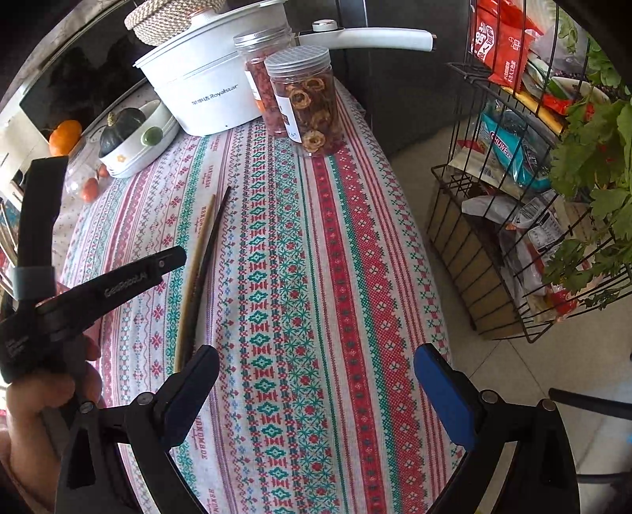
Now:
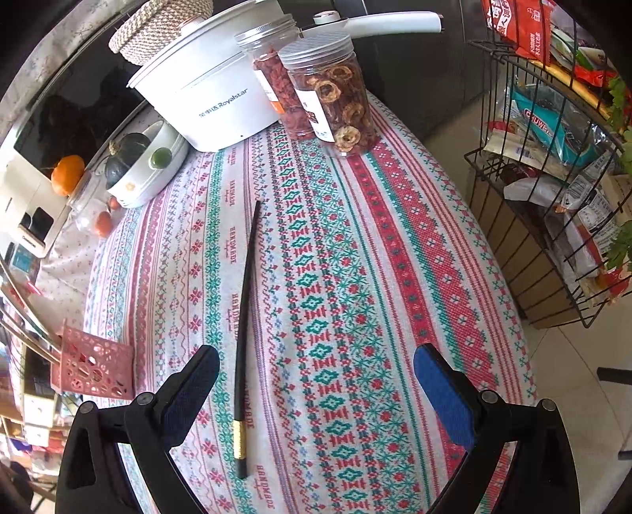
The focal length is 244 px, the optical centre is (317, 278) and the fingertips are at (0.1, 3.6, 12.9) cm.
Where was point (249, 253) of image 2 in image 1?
[214, 230]
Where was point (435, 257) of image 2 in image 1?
[367, 250]
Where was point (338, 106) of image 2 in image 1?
[308, 112]
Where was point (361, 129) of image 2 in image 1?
[326, 134]
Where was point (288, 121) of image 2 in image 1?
[268, 118]
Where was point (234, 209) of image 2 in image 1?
[208, 191]
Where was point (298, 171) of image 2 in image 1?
[268, 164]
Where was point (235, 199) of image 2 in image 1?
[210, 182]
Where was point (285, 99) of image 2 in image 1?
[267, 99]
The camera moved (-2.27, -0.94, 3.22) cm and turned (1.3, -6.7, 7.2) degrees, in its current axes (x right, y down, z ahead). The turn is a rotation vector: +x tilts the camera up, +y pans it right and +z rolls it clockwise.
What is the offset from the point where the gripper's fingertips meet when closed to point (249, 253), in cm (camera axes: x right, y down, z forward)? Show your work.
Same point in image 1: (214, 230)
Lens distortion: small
Without the rotation = (214, 230) rotated by (-1.3, 6.7, -7.2) degrees = (242, 249)
Disparity in x = 242 − 249 = -7 px, too small to triangulate
Depth by eye ≈ 20.7 cm
Right of the camera ≈ -5.9 cm
Down from the camera ≈ -2.2 cm
Offset = (right, down, depth) − fingertips = (-5.9, -2.2, 20.7) − (0.1, 3.6, 12.9) = (-6.0, -5.8, 7.8) cm
Is that point where the fingertips would close? no
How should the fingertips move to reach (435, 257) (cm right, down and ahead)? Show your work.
Same point in image 1: (367, 250)
Lens distortion: too large to triangulate
Depth by eye ≈ 15.5 cm
Right of the camera ≈ 8.2 cm
Down from the camera ≈ -1.5 cm
Offset = (right, down, depth) − fingertips = (8.2, -1.5, 15.5) − (0.1, 3.6, 12.9) = (8.1, -5.1, 2.6) cm
Is that point where the fingertips would close? no
